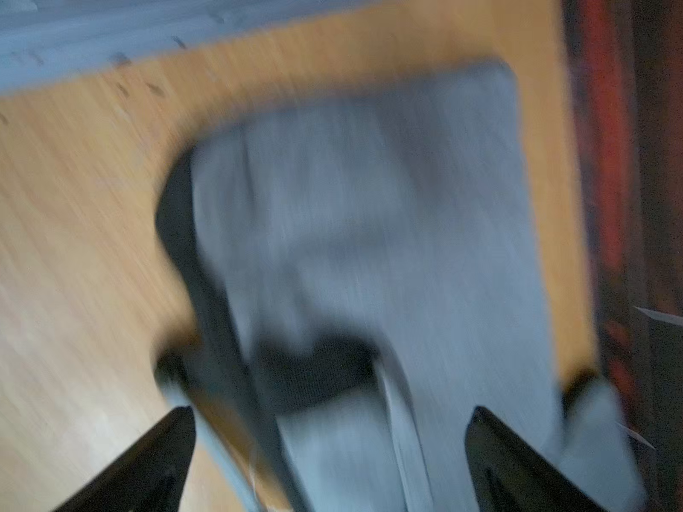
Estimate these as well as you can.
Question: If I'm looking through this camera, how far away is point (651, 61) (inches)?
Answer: Its depth is about 12.2 inches.

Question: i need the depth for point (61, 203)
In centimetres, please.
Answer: Close to 14.5 centimetres.

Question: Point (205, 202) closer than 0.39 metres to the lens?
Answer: yes

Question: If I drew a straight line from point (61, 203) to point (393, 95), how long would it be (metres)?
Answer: I'd say 0.222 metres.

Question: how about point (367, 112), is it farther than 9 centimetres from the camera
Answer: yes

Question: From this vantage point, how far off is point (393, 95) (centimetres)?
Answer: The depth is 21.6 centimetres.

